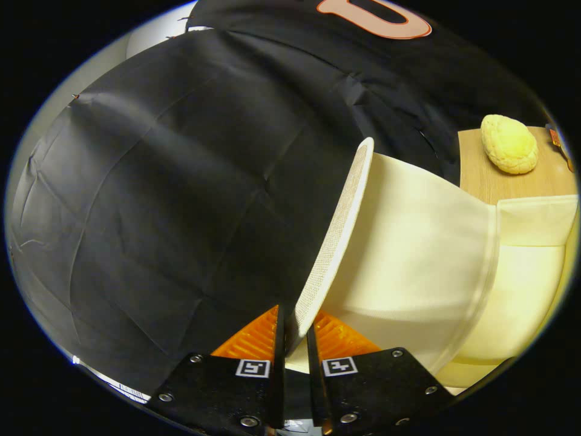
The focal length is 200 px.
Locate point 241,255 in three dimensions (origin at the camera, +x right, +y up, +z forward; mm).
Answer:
(-134, -116, 516)

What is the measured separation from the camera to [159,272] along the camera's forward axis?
43.5cm

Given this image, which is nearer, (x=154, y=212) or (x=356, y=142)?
(x=154, y=212)

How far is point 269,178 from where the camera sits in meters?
0.549

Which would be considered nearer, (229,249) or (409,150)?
(229,249)

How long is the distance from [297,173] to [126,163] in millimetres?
526

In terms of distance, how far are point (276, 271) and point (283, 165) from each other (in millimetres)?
355

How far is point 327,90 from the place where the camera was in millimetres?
643

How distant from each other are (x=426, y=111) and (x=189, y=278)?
3.723ft

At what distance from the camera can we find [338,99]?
26.29 inches

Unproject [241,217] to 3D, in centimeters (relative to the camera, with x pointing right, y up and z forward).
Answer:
(-13.1, 0.2, 52.2)

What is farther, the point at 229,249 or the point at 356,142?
the point at 356,142

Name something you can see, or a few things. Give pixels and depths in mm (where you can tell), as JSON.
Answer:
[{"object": "black cloth wall", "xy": [169, 199], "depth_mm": 457}, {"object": "wooden tabletop", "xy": [502, 175]}, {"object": "storage box", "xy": [532, 254]}]

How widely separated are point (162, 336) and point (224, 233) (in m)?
0.424

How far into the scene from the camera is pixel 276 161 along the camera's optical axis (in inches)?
22.01

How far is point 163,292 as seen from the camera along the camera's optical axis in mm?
432

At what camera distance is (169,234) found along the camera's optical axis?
454 millimetres

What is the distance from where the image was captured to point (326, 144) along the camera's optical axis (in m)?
0.626
